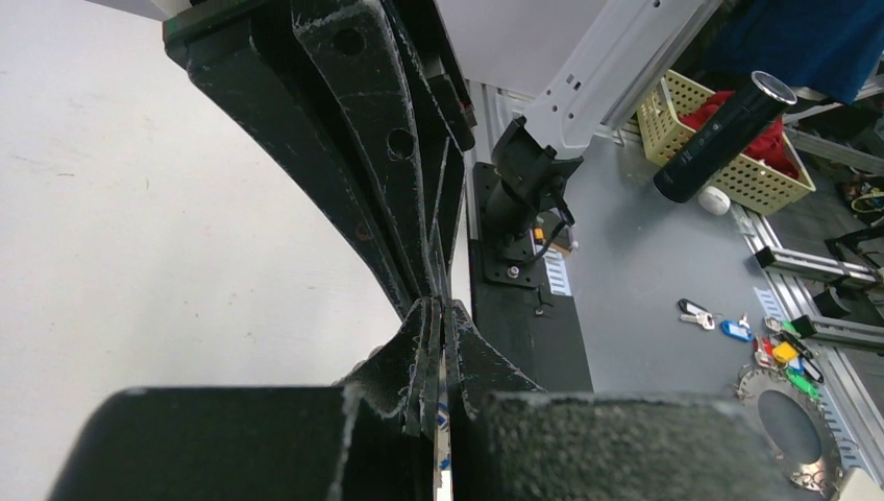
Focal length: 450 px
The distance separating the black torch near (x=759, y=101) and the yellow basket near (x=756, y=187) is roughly 22.9 cm.
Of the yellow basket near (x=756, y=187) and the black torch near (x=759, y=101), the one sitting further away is the yellow basket.
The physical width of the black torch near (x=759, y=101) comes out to 6.6 cm.
